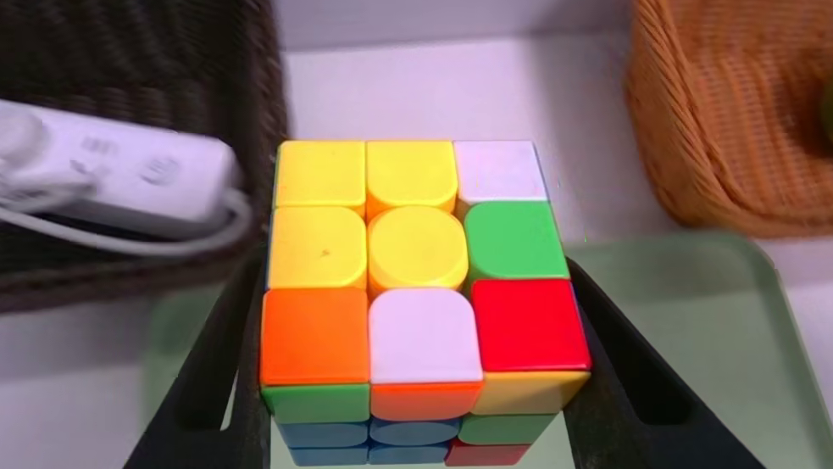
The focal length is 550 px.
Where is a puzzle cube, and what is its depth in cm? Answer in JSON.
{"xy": [425, 357], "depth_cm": 9.7}
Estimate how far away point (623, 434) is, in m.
0.085
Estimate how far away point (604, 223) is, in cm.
35.4
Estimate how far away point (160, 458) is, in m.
0.078
